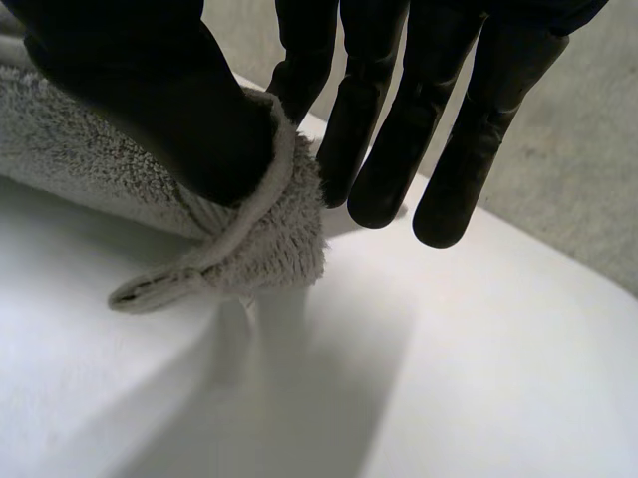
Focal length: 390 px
The spot at pixel (585, 92) sits 20.7 in from the camera.
Measured from the camera, the closer of the spot at pixel (477, 320) and the spot at pixel (565, 106) is the spot at pixel (477, 320).
The vector from the spot at pixel (609, 255) to the spot at pixel (526, 287) has a length of 8.1 in.
As the crow flies, the spot at pixel (212, 16) to the spot at pixel (565, 229) is 27.4 in.
From where the picture was taken, the spot at pixel (526, 287) is about 18.8 in away.
As far as I can tell, the spot at pixel (565, 229) is 23.2 in from the camera.
The depth of the spot at pixel (212, 16) is 27.9 in.
